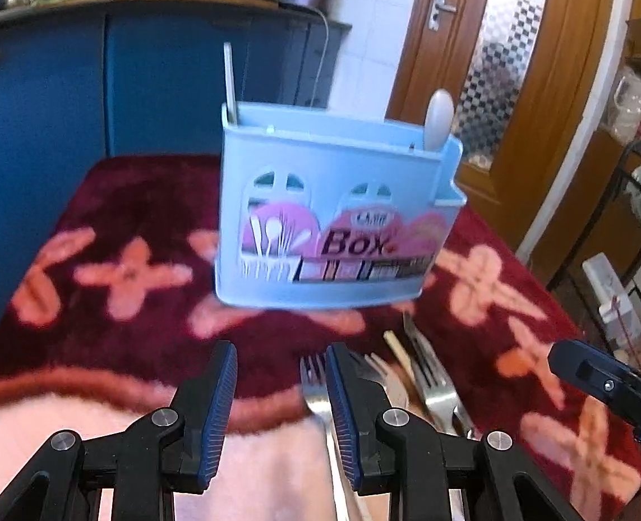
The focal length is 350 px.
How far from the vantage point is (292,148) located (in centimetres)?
19.4

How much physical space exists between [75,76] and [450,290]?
0.628m

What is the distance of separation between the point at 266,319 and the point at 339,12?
5.224 ft

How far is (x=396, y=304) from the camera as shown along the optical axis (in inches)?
11.89

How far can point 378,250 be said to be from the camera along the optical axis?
26.0 cm

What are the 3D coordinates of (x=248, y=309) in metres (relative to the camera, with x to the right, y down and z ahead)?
(-0.055, 0.038, 0.262)

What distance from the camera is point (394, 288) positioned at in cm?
29.8

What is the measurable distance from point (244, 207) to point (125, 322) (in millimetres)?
121

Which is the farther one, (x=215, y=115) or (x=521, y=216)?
(x=521, y=216)

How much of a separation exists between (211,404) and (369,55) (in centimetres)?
164.7

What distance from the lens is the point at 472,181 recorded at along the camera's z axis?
4.993 feet

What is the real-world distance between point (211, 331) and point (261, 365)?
0.149ft

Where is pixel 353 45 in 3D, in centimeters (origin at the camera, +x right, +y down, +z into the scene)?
(17.4, -99.0, 138.1)

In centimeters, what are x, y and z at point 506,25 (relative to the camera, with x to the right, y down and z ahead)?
(82.6, -98.9, 106.9)

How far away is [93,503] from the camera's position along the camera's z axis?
0.055 meters

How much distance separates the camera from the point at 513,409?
22.6cm

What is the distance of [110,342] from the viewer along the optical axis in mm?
199

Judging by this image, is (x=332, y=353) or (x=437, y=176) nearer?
(x=332, y=353)

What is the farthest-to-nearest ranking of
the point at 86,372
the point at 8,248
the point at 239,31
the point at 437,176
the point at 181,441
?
the point at 239,31, the point at 8,248, the point at 437,176, the point at 86,372, the point at 181,441

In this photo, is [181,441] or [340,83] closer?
[181,441]

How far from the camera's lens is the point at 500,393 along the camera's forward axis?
236mm

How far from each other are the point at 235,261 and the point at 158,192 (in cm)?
19.3

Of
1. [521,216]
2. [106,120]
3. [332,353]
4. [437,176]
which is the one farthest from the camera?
[521,216]
